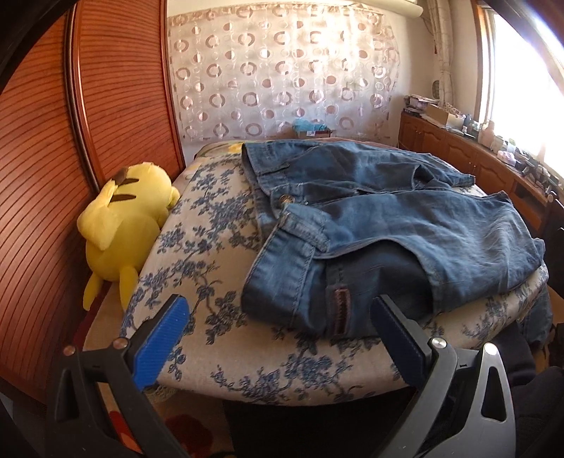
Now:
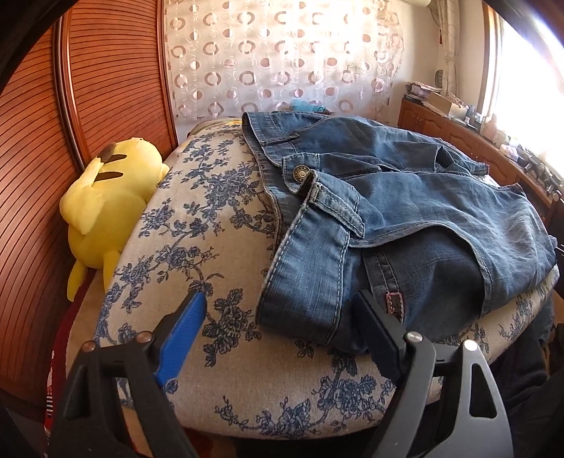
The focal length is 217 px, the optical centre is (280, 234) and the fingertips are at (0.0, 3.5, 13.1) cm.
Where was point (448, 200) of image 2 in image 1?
[422, 215]
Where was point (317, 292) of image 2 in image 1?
[281, 288]
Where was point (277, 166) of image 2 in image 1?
[268, 195]
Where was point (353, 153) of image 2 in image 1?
[335, 179]
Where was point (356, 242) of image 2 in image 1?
[319, 255]
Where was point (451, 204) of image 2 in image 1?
[425, 218]
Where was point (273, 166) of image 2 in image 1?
[265, 195]
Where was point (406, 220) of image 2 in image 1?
[374, 235]
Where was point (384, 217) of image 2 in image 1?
[353, 235]
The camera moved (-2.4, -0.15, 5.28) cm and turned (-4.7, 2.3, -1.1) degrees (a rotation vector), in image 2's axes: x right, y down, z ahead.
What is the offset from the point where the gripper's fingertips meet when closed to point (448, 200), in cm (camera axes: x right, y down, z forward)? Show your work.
Match in image 1: (422, 215)
Lens distortion: too large to triangulate
Depth: about 21.7 cm
Right of the camera: about 22.0 cm
Down from the camera: about -4.4 cm
From the fingertips = (right, down, depth) - fingertips = (22.0, -4.4, 21.7) - (0.0, 3.5, 13.1) = (22.0, -7.9, 8.6) cm
Would the fingertips close on that exact spot? no
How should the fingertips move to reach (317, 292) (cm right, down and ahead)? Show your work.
Match in image 1: (281, 288)
Lens distortion: small
With the camera's turn undone = (281, 288) rotated by (4.7, -2.3, 1.1) degrees = (271, 269)
Shift in x = 271 - 317 = -46 px
Pixels from centre = 271 - 280 = -9 px
Depth = (focal length * move right - pixels from centre * move ahead) / shift = (217 * (-2.4) - (-9) * 5.28) / (-46) = (-520.8 - (-47.52)) / (-46) = -473.28 / (-46) = 10.3 cm
Right of the camera: about 1.9 cm
Down from the camera: about 2.9 cm
From the fingertips = (right, down, depth) - fingertips = (1.9, 2.9, 10.3) - (0.0, 3.5, 13.1) = (1.9, -0.6, -2.8) cm
Would the fingertips close on that exact spot? maybe
